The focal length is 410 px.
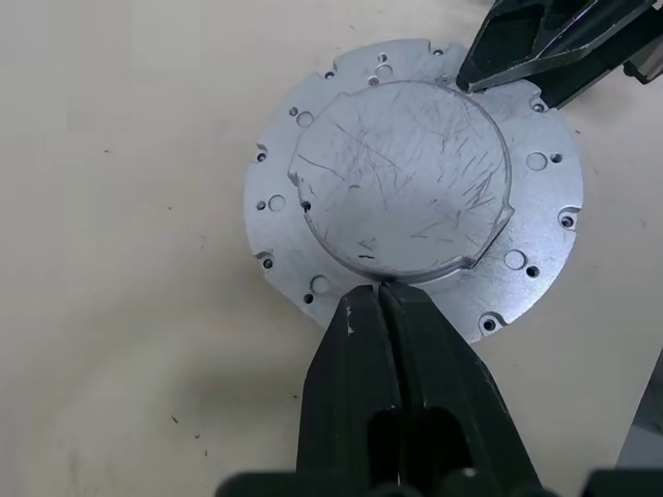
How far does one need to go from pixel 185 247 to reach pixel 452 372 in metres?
0.103

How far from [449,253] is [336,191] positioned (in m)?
0.036

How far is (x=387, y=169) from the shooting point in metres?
0.116

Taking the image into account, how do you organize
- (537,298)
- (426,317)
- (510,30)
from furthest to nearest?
(510,30) > (537,298) > (426,317)

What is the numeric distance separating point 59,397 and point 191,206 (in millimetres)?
70

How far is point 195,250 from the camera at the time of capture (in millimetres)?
138

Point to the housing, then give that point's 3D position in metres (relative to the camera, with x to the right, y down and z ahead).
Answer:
(405, 198), at (0.020, -0.014, 0.112)

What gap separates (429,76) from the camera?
0.127 metres

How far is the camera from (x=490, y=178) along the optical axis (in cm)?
11.2

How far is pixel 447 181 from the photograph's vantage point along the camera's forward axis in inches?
4.43

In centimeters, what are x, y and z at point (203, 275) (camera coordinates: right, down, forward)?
(-4.3, 0.8, 13.5)

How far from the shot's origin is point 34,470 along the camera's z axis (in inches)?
4.23

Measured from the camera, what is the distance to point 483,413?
60 millimetres

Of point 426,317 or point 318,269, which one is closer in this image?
point 426,317

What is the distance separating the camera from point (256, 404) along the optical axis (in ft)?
0.393

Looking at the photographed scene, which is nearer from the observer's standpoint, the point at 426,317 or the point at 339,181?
the point at 426,317

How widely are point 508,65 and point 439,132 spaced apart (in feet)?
0.092

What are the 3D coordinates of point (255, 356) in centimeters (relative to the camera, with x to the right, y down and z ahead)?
(-2.4, 3.2, 12.5)
